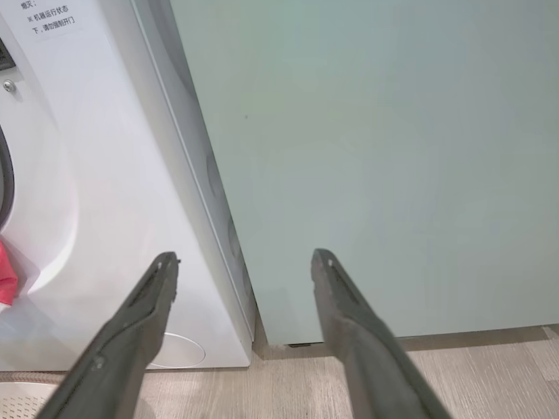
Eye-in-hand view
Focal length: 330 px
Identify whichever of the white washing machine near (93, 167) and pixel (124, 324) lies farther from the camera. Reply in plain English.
The white washing machine near (93, 167) is further away.
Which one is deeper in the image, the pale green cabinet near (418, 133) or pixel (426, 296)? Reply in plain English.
Pixel (426, 296), I'd say.
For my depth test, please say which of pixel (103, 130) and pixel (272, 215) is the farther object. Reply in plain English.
Pixel (272, 215) lies farther out.
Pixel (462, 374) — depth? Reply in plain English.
Estimated at 19.2 inches.
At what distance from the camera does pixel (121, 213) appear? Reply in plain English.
Around 11.2 inches.
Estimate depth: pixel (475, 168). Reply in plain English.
Looks like 11.0 inches.
